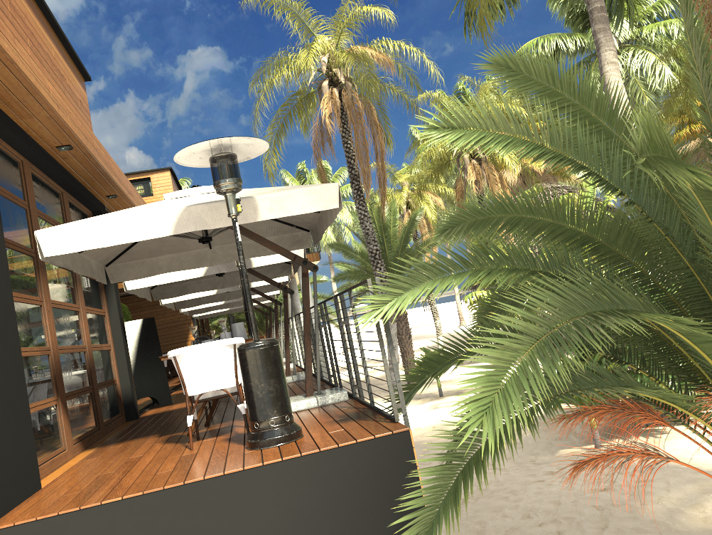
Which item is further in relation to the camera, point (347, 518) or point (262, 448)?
point (262, 448)

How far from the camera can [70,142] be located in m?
6.19

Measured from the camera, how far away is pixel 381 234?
21125 mm

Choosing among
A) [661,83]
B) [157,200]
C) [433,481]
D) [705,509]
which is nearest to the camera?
[433,481]

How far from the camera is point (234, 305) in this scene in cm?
1728

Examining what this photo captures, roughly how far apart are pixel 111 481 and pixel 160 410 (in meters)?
4.98

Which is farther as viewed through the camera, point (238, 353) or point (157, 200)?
point (157, 200)

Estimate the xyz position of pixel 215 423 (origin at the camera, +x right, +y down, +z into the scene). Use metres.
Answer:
(-1.38, 1.53, 6.23)

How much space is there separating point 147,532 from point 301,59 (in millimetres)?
16051

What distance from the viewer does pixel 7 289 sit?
4564 mm

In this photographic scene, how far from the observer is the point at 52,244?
4.81 m

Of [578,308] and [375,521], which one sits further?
[375,521]

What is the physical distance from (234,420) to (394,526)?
2.63 m

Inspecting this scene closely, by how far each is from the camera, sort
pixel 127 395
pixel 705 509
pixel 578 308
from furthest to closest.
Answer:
pixel 127 395 → pixel 705 509 → pixel 578 308

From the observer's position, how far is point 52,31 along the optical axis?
746 cm

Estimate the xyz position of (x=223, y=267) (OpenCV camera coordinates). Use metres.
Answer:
(-1.75, -0.01, 8.34)

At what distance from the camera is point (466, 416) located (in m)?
2.60

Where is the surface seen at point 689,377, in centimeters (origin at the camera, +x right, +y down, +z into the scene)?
(236, 78, 447)

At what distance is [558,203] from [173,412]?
5.71 meters

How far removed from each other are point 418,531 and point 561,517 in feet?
13.4

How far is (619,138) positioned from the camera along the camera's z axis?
14.7 ft

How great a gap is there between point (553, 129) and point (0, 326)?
3879 millimetres

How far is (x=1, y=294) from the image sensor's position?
442 centimetres
